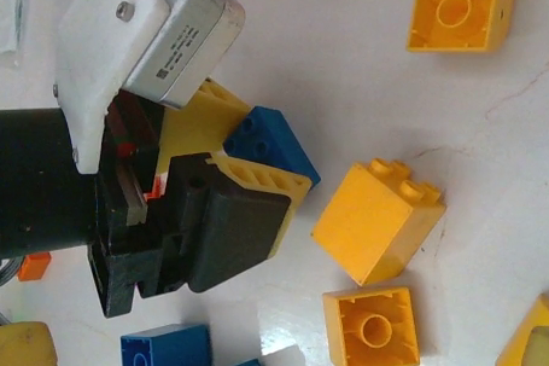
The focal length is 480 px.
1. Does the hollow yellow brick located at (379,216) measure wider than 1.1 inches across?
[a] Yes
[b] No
a
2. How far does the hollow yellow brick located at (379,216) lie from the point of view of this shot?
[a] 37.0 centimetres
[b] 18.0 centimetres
b
